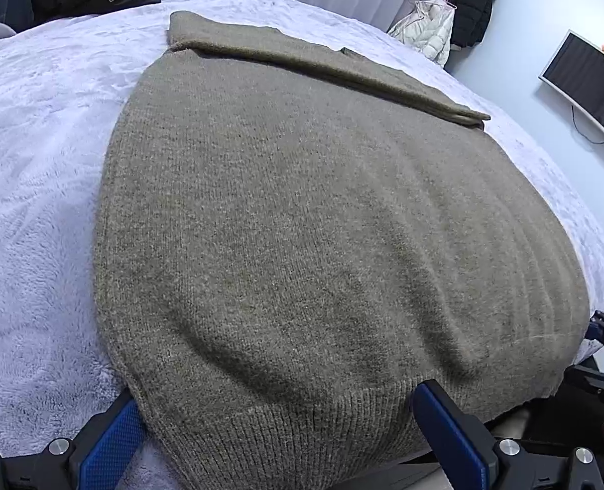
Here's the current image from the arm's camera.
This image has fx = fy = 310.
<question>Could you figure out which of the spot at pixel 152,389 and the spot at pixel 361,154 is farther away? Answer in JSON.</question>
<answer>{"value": "spot at pixel 361,154"}</answer>
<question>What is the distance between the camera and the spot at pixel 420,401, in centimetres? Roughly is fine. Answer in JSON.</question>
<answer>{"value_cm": 9}</answer>
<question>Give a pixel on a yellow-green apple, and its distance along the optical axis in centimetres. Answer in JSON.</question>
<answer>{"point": null, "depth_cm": null}</answer>
